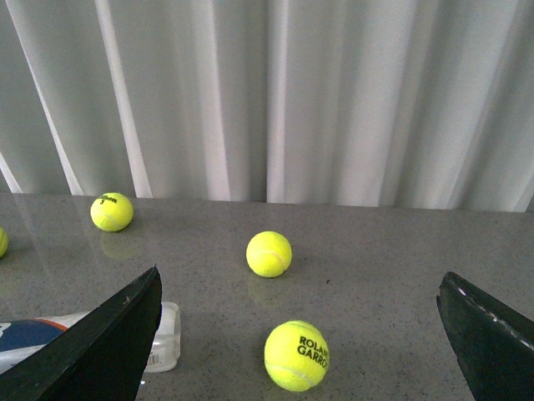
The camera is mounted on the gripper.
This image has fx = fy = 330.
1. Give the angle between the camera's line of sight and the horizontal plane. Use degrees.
About 28 deg.
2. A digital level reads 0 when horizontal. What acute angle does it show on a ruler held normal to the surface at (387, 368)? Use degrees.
About 90 deg.
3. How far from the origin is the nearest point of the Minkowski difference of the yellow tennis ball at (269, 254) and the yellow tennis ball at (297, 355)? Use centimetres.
About 13.5 centimetres.
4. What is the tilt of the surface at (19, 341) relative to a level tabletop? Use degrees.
About 18 deg.
